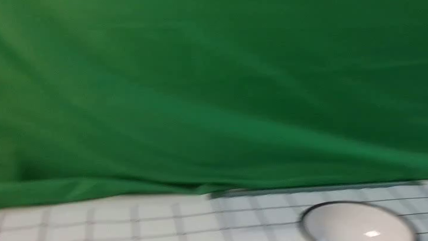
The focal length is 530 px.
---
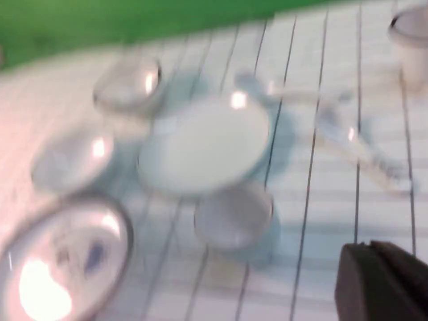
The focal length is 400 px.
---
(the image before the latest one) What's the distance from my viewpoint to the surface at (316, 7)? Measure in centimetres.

~63.5 cm

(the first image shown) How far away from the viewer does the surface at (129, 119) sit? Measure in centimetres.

~64.3 cm

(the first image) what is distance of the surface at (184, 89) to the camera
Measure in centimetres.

~64.4 cm

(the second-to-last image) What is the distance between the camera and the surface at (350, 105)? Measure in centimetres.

~67.9 cm

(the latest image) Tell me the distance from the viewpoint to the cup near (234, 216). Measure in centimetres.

~39.4 cm

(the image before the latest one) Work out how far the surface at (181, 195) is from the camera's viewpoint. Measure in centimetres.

~67.0 cm

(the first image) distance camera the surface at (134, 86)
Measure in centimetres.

~63.6 cm

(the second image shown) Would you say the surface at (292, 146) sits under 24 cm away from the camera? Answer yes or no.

no

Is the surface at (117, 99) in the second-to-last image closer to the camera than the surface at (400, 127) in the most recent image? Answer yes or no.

no

